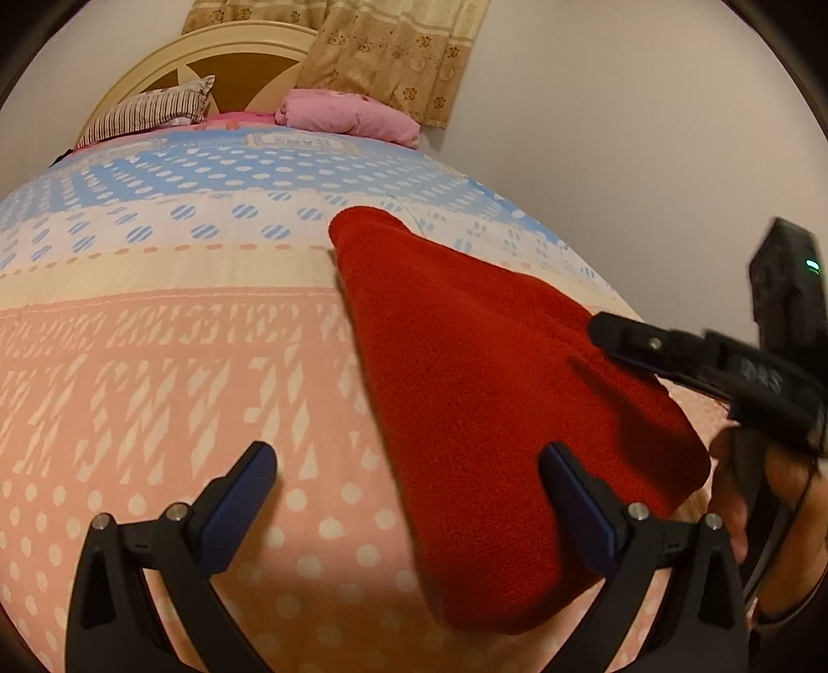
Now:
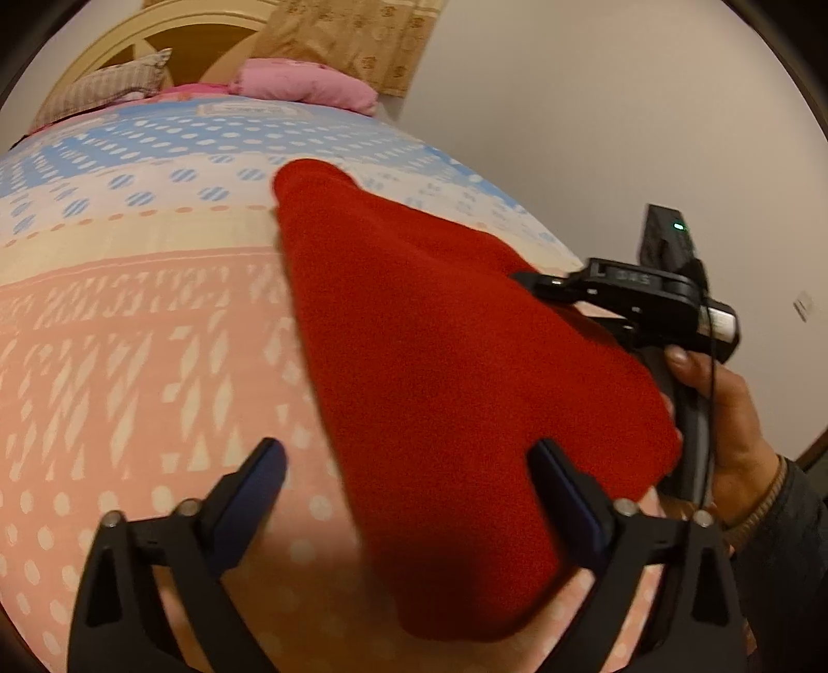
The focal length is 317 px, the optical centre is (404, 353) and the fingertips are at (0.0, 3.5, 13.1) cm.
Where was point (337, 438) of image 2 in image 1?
[398, 460]
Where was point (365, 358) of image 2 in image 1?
[420, 392]
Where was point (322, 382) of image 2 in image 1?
[386, 412]
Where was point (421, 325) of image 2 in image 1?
[466, 362]
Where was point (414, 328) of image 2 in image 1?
[460, 365]
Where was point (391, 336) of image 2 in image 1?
[441, 372]
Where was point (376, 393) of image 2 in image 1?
[429, 423]
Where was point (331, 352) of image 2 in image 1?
[392, 386]
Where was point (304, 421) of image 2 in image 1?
[372, 446]
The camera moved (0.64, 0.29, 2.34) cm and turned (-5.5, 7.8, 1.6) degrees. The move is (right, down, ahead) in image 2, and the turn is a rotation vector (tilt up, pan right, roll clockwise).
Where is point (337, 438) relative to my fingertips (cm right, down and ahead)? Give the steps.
Match in image 1: (398, 460)
Lens distortion: too large to triangulate
Depth ≈ 11.5 cm
Right of the camera ≈ -2.6 cm
Down from the camera ≈ 3.2 cm
From the fingertips = (right, down, depth) − fingertips = (-2.6, 3.2, 11.5) − (0.0, 3.5, 13.1) = (-2.6, -0.3, -1.6) cm
Between the fingers? maybe
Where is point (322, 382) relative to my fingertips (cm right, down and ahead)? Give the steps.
Match in image 1: (386, 412)
Lens distortion: too large to triangulate
Depth ≈ 12.4 cm
Right of the camera = (x − centre x) × depth / focal length = (322 − 404) × 12.4 / 317 = -3.2 cm
Down from the camera = (y − centre y) × depth / focal length = (382 − 353) × 12.4 / 317 = 1.1 cm
From the fingertips = (right, down, depth) − fingertips = (-3.2, 1.1, 12.4) − (0.0, 3.5, 13.1) = (-3.2, -2.4, -0.7) cm
Between the fingers? no
